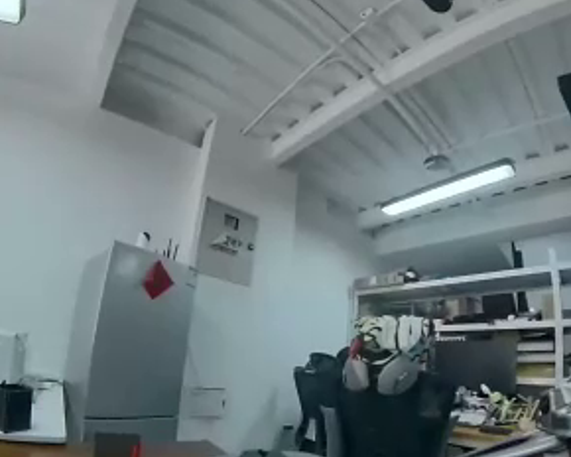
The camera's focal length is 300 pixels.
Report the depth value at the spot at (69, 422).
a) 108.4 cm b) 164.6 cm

a

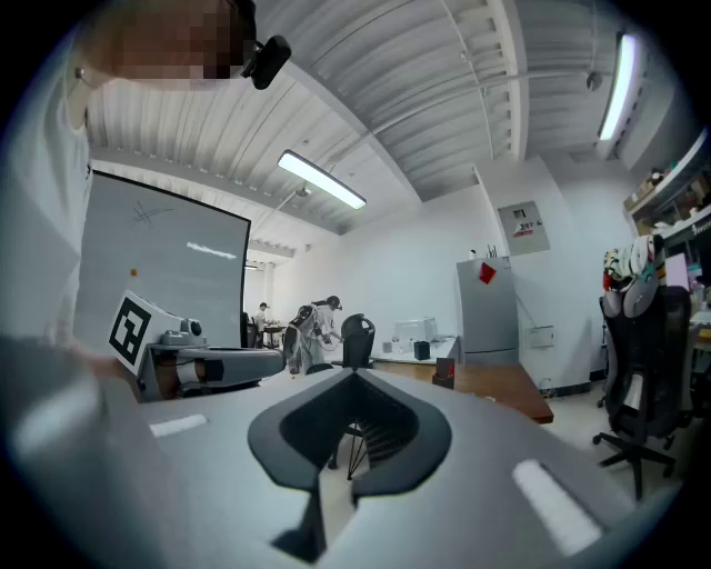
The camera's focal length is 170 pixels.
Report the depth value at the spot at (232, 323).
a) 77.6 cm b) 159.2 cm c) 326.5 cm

a

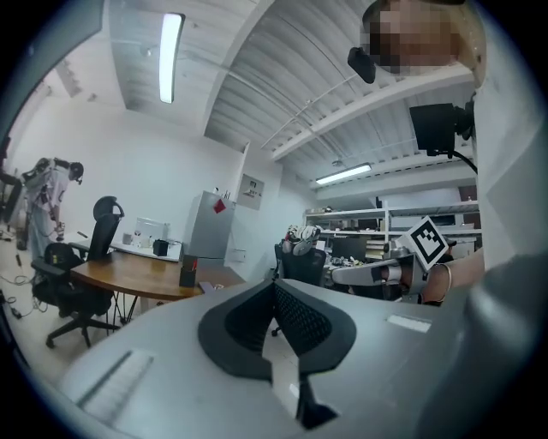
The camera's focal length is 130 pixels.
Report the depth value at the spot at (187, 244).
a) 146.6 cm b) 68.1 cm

a

